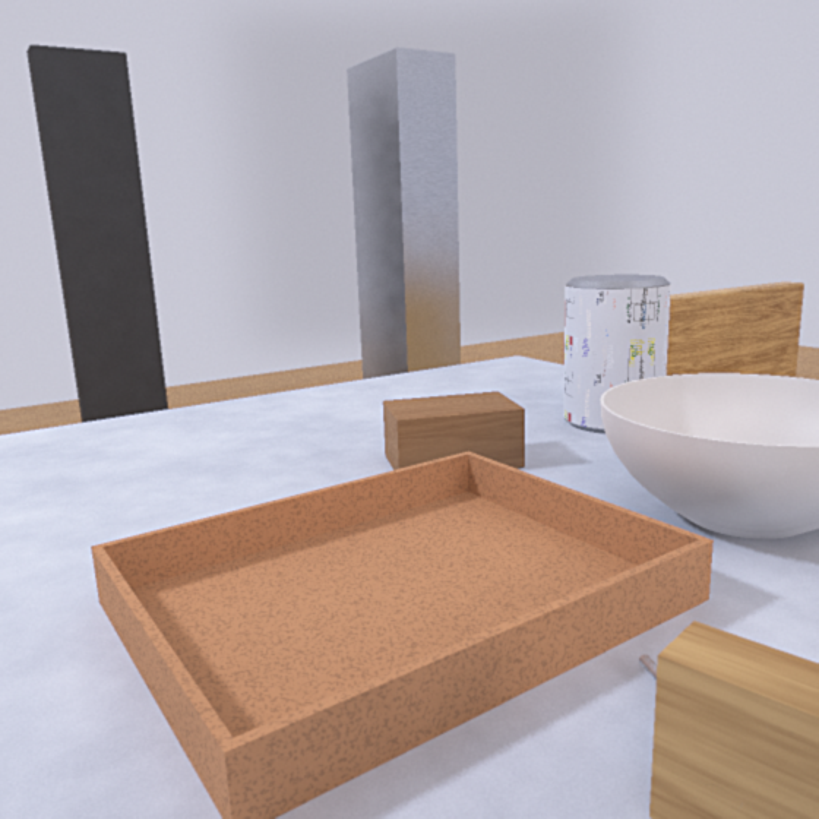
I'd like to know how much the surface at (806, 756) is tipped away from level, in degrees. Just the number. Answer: 90
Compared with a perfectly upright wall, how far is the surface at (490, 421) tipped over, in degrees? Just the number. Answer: 0
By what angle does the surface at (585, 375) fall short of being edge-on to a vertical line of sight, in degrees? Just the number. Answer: 0
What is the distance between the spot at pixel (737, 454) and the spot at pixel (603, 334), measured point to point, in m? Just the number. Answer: 0.22
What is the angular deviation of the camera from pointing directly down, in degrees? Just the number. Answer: 76
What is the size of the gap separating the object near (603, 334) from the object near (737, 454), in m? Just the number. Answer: 0.08
